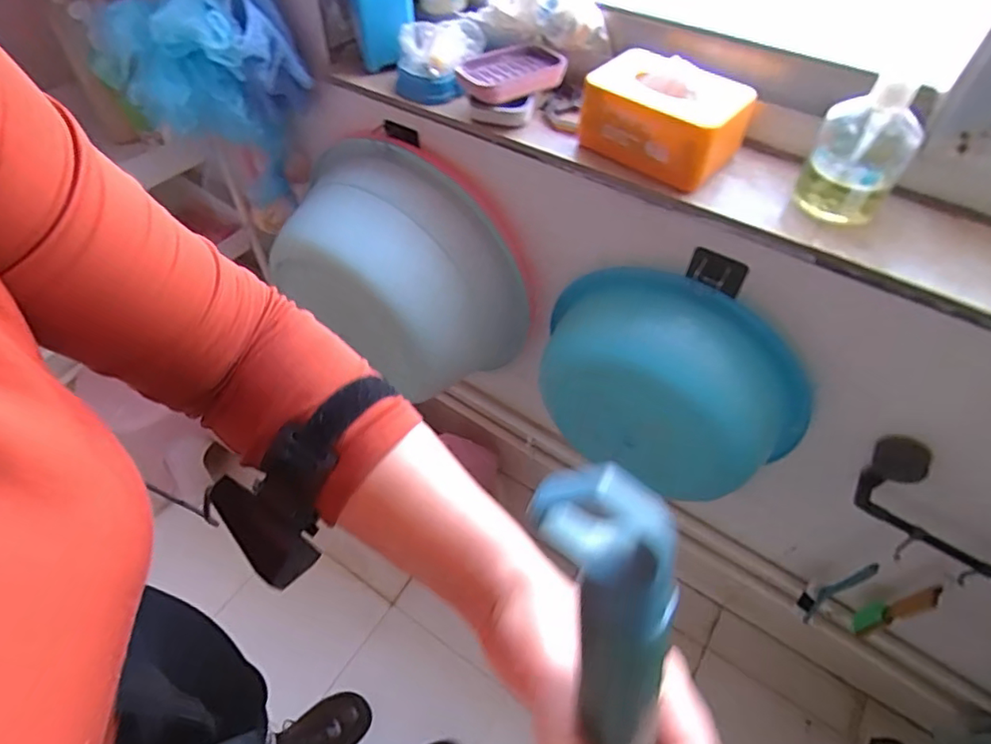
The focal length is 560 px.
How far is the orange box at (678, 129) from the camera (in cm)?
58.8
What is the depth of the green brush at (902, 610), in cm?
78.0
